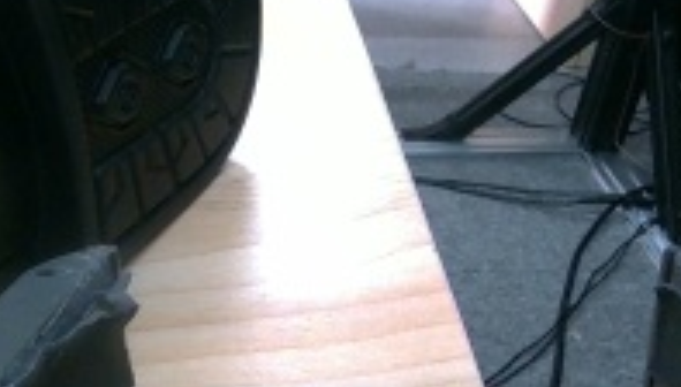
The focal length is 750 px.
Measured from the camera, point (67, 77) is 0.15 m away.
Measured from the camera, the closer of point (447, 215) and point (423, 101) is point (447, 215).
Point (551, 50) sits 1.38 m from the camera.
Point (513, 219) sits 1.30 m from the camera.
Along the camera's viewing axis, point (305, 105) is 0.25 m out.
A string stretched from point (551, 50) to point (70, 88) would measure 1.33 m.
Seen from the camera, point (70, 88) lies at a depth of 0.15 m.
